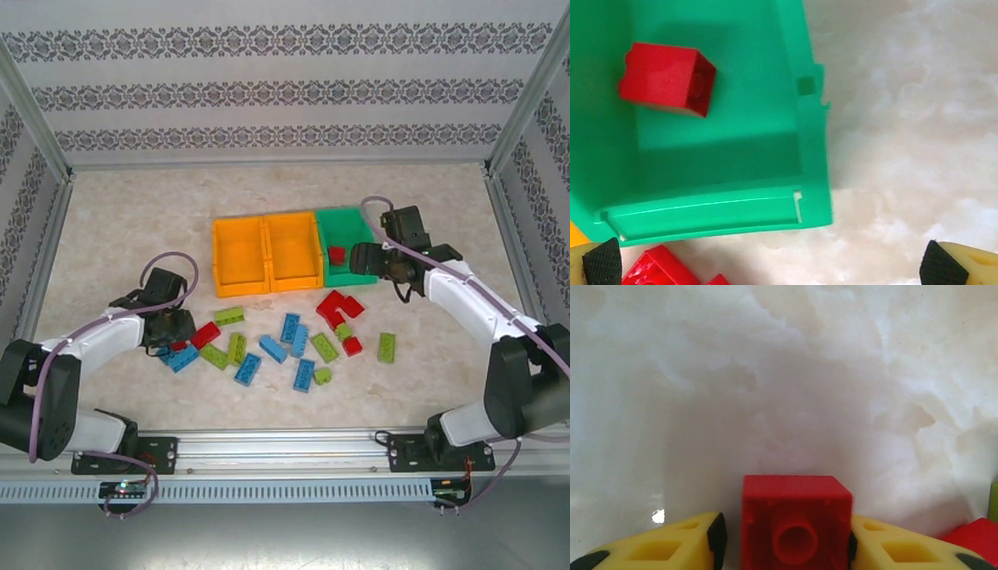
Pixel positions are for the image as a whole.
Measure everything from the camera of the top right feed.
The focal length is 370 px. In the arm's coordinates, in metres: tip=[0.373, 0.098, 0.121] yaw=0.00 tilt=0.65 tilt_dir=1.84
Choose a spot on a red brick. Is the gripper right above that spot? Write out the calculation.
Red brick: pixel (667, 78)
Spot straight below the gripper: (801, 228)
Offset right in the image ≈ -0.067 m
Offset up in the image ≈ 0.074 m
Image right, in the arm's axes = (cos(yaw), sin(yaw)) = (cos(0.00), sin(0.00)) = (1.000, 0.000)
Image up, in the arm's axes = (-sin(yaw), cos(yaw)) = (0.000, 1.000)
Move = offset right · image right + offset up · image up = -0.067 · (1.000, 0.000) + 0.074 · (0.000, 1.000) = (-0.067, 0.074) m
Target = tip + move = (0.373, 0.098) + (-0.067, 0.074) = (0.306, 0.172) m
Distance to move = √((-0.067)² + 0.074²) = 0.100 m
Lined up (within 0.02 m)? 0.100 ≥ 0.02, so no
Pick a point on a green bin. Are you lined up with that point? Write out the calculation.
Green bin: pixel (702, 217)
Spot straight below the gripper: (801, 228)
Offset right in the image ≈ -0.046 m
Offset up in the image ≈ 0.005 m
Image right, in the arm's axes = (cos(yaw), sin(yaw)) = (cos(0.00), sin(0.00)) = (1.000, 0.000)
Image up, in the arm's axes = (-sin(yaw), cos(yaw)) = (0.000, 1.000)
Move = offset right · image right + offset up · image up = -0.046 · (1.000, 0.000) + 0.005 · (0.000, 1.000) = (-0.046, 0.005) m
Target = tip + move = (0.373, 0.098) + (-0.046, 0.005) = (0.327, 0.103) m
Distance to move = √((-0.046)² + 0.005²) = 0.046 m
Lined up (within 0.02 m)? 0.046 ≥ 0.02, so no
